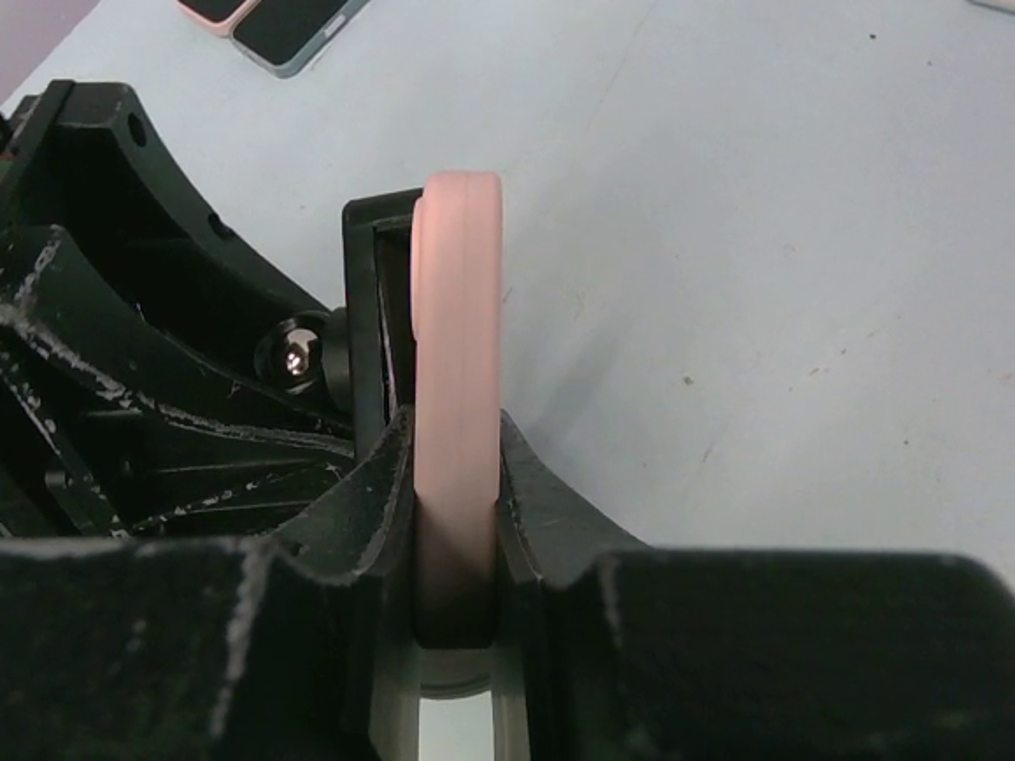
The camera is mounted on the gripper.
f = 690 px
Looking at this photo, what's the depth of the pink-cased phone @ (456,225)?
=> 99 mm
Wider than 30 mm? I mean the pink-cased phone @ (456,225).
=> no
what length is the pink-cased phone @ (456,225)
=> 66 mm
